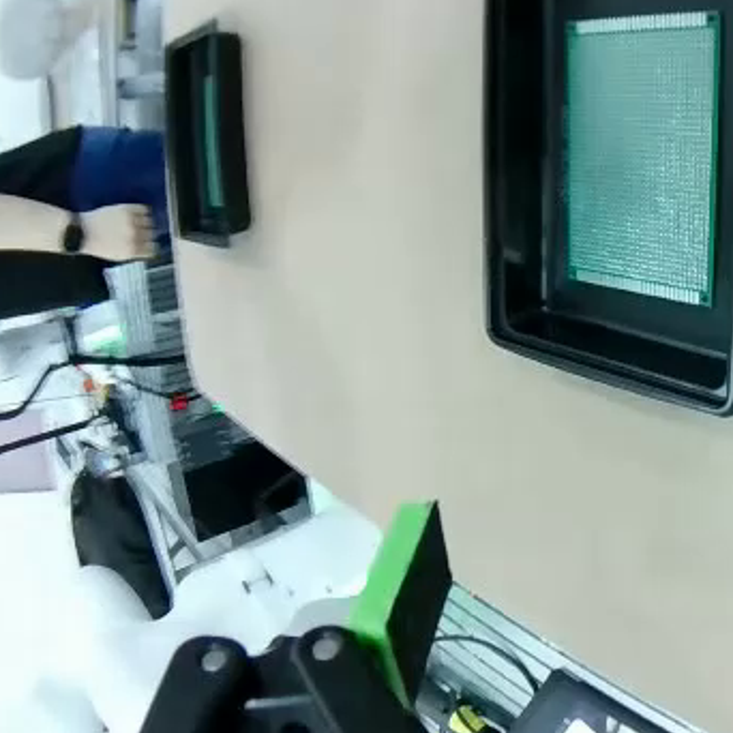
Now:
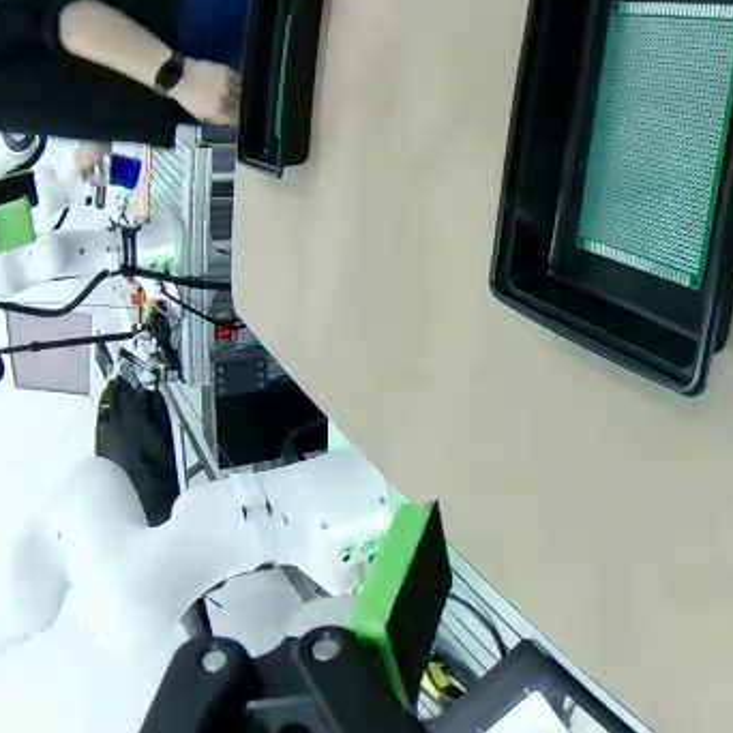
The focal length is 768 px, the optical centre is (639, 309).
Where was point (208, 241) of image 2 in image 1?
[151, 317]
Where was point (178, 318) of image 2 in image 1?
[135, 399]
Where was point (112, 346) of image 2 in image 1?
[71, 437]
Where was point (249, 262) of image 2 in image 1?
[206, 337]
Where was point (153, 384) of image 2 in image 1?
[120, 470]
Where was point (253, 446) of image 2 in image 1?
[228, 513]
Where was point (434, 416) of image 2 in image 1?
[437, 470]
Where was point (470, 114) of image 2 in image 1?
[427, 157]
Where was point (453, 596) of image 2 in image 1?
[472, 637]
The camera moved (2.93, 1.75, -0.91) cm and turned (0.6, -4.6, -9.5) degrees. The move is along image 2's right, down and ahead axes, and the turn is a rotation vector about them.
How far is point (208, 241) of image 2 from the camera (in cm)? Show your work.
In image 1: (151, 317)
Lens distortion: too large to triangulate
Depth by eye ~ 164.1 cm
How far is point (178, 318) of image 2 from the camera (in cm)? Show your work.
In image 1: (135, 399)
Lens distortion: too large to triangulate
Depth by eye ~ 167.4 cm
